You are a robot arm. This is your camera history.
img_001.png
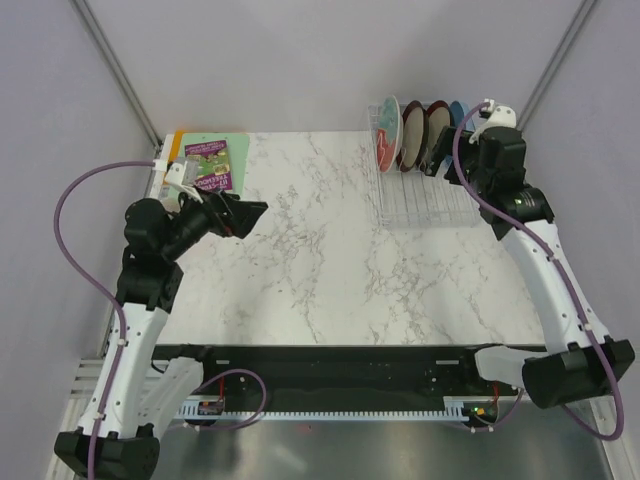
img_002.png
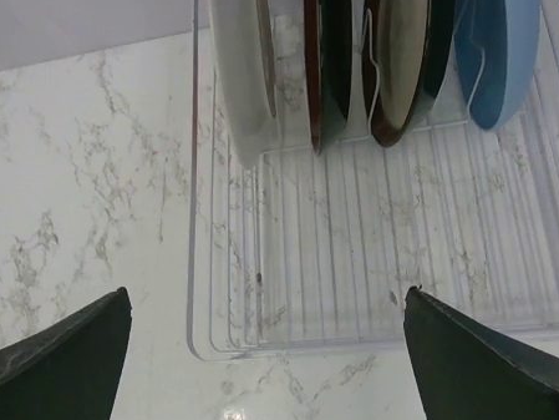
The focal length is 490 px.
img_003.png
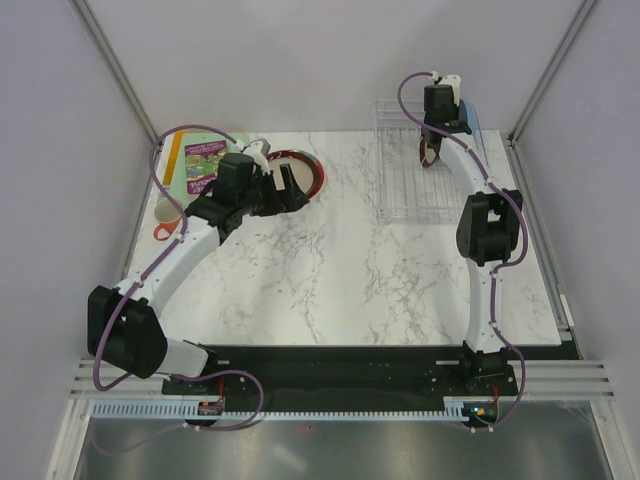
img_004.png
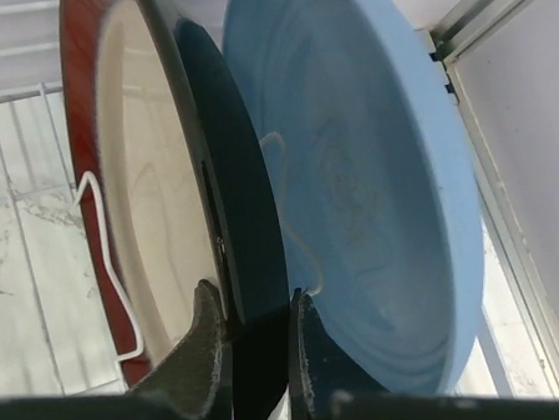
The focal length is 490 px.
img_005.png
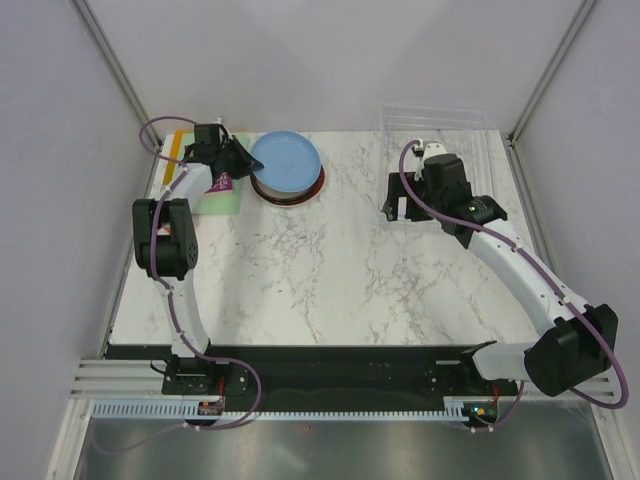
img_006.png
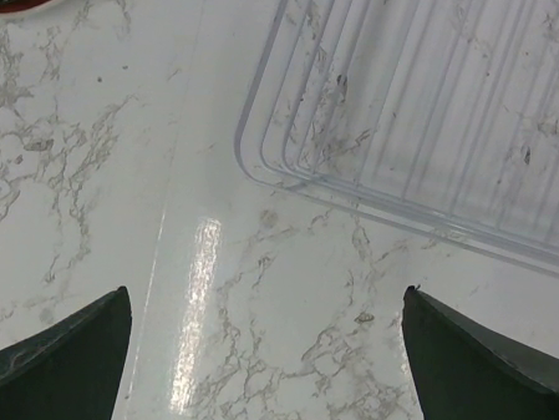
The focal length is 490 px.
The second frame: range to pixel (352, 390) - 16.5 in.
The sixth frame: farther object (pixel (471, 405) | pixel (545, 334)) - Pixel (545, 334).
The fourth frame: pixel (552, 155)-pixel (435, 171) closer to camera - Pixel (435, 171).
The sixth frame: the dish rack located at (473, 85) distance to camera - 12.9 in.
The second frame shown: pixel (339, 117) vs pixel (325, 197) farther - Pixel (325, 197).
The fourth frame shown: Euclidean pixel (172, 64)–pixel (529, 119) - 14.3 in.
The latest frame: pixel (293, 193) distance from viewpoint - 13.6 in.
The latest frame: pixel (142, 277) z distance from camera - 14.3 in.
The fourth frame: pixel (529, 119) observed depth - 15.5 in.
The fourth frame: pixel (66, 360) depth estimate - 10.5 in.
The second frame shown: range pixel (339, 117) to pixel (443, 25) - 4.0 in.
